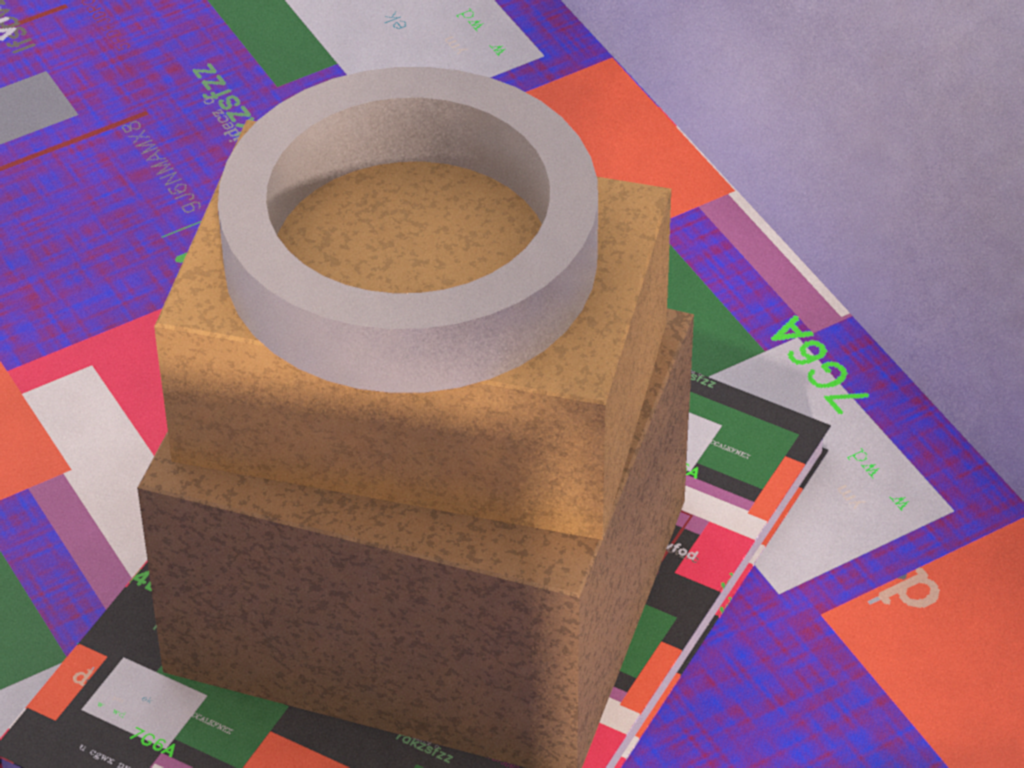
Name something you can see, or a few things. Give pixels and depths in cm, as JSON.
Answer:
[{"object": "box", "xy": [438, 442], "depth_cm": 86.4}]

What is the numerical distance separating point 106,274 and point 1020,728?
34.8 centimetres

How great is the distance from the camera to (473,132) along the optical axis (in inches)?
34.91

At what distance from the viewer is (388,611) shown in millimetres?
897

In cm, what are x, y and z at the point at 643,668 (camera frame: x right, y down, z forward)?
(3.9, 8.5, 95.5)

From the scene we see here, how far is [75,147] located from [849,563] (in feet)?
1.060

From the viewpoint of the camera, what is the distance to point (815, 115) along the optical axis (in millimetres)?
1041

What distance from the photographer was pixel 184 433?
88.8cm

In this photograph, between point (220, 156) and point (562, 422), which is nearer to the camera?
point (562, 422)

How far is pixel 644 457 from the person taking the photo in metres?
0.913

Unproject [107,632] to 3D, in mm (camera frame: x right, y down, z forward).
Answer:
(-122, 75, 966)

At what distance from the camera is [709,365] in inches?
41.62

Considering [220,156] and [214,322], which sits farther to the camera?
[220,156]

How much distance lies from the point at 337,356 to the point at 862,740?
221 millimetres

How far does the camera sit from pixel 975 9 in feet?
3.042

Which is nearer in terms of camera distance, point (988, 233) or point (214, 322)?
point (214, 322)

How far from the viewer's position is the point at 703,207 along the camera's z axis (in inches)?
43.65

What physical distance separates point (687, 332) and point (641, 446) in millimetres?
47
